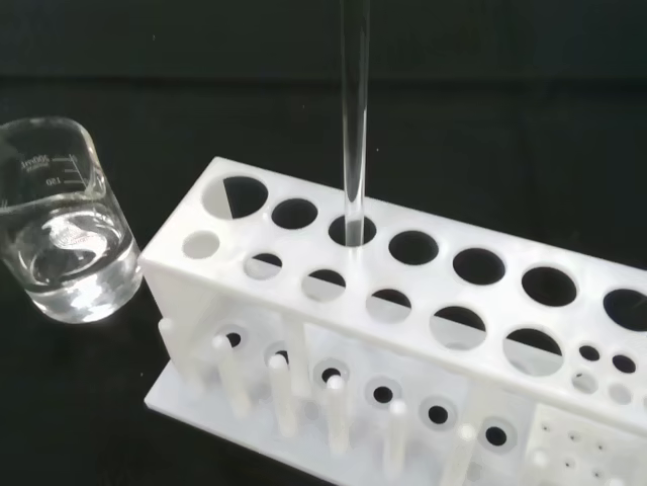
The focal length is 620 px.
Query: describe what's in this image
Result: A clear glass tube or rod stands upright at one of the holes of a test tube rack, with a glass beaker to the left on a dark surface.
Query: Nearer to camera: pixel 180,366, or pixel 275,64?
Result: It looks like pixel 180,366 is nearer.
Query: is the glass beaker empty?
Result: No, it has some clear liquid in it.
Query: How much distance separates the camera from pixel 514,302? Give it in cm.
Result: Maybe 24.6 centimeters.
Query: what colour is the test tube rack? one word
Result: White
Query: At what distance from the camera does the rod at 353,122 appear? Give it in cm.
Result: About 20.5 centimeters from the camera.
